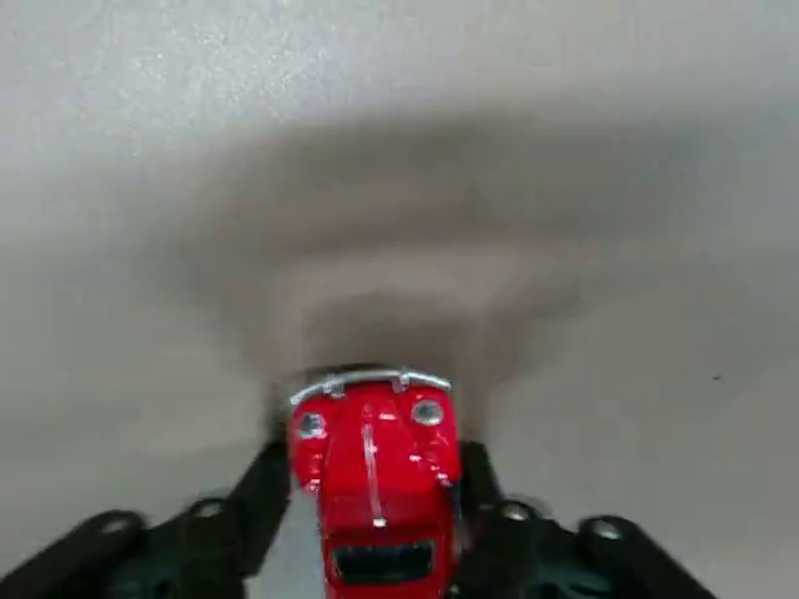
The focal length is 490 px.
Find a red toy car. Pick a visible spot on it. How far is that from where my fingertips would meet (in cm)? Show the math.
Where the fingertips would meet: at (376, 463), depth ≈ 15.6 cm
Red toy car: at (372, 433), depth ≈ 11.9 cm
Ahead = object depth − fingertip depth = 11.9 − 15.6 = -3.7 cm
Right of the fingertips ≈ 0.1 cm
Down from the fingertips ≈ -1.9 cm
Distance = √(ahead² + right² + down²) = √((-3.7)² + 0.1² + (-1.9)²) = 4.2 cm
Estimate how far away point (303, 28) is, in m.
0.110
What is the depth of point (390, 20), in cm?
10.9
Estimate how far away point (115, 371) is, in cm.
14.3
